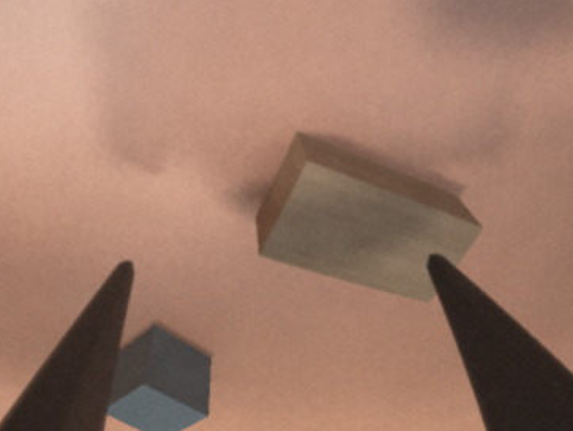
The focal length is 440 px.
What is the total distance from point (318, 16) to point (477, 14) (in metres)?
0.04

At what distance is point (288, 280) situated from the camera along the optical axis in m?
0.13

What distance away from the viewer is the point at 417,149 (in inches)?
4.54

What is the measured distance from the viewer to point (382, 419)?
188 millimetres

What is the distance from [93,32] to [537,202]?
14.1 cm

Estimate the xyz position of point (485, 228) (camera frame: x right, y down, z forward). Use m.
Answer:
(0.065, 0.005, 0.133)

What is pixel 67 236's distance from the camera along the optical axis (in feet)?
0.39

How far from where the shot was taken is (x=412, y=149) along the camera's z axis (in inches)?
4.53

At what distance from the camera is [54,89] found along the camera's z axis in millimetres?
95

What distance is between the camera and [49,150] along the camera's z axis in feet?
0.34

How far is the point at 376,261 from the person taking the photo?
0.11m

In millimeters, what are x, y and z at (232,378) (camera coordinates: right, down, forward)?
(-19, 62, 159)
